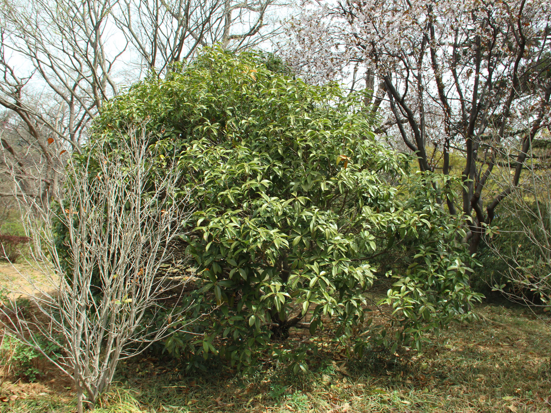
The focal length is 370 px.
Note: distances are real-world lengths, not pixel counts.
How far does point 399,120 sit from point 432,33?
1356 mm

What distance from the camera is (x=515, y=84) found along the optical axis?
513cm

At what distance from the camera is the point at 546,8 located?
4.81 m

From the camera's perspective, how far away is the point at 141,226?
10.8 ft

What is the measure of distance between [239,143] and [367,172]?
1.17 m

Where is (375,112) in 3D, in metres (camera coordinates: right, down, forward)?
(1.15, -1.09, 4.31)

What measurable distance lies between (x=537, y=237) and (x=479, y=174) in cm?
138

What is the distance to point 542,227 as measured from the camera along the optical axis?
3067 millimetres

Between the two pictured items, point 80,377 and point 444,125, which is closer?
point 80,377

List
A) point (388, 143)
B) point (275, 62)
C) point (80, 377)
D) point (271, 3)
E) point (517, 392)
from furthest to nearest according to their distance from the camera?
point (271, 3)
point (275, 62)
point (388, 143)
point (517, 392)
point (80, 377)

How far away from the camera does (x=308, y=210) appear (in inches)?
116

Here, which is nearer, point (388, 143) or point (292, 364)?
point (292, 364)

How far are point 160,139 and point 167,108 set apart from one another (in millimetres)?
314

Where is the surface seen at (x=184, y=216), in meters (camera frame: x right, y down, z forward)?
(-0.78, 0.09, 3.23)

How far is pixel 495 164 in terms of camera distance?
343 centimetres

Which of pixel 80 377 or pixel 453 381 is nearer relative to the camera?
pixel 80 377

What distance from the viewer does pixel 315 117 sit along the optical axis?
11.8ft

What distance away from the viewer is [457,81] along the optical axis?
5.73 m

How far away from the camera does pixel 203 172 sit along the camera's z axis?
329 centimetres

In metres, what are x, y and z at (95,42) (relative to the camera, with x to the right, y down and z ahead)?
(-5.28, -4.82, 11.09)

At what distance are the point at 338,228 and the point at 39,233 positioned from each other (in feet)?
7.61

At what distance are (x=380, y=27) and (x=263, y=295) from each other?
453cm

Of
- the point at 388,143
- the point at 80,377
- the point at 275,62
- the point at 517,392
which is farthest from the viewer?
the point at 275,62
